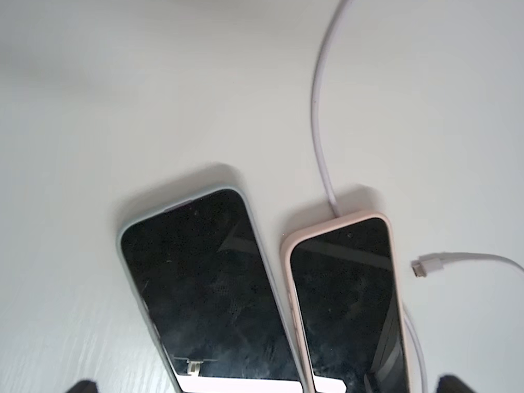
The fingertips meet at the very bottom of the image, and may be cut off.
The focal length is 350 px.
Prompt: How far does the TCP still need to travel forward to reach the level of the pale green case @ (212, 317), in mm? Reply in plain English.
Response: The gripper's remaining advance to be level with the pale green case @ (212, 317) is 92 mm.

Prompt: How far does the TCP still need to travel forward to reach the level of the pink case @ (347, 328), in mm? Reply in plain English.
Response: The gripper's remaining advance to be level with the pink case @ (347, 328) is 110 mm.

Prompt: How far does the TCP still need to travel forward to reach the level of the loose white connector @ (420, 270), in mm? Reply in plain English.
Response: The gripper's remaining advance to be level with the loose white connector @ (420, 270) is 145 mm.

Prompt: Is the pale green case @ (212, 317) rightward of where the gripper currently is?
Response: No

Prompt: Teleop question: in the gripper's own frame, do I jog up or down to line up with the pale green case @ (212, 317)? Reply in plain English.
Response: For pointing at the pale green case @ (212, 317), the required vertical shift in the end effector's frame is down.

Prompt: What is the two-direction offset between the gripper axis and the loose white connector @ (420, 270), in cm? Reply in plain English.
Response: To center the loose white connector @ (420, 270) on the tool axis, the gripper moves 11.1 cm to the right and 7.9 cm down.

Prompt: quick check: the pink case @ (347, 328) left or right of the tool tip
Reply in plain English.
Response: To center on the pink case @ (347, 328), the arm must translate right.

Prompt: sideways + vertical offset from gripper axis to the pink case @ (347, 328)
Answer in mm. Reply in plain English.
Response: In the gripper's own frame, pointing the fingers straight at the pink case @ (347, 328) calls for a shift of 52 mm to the right and 96 mm down.

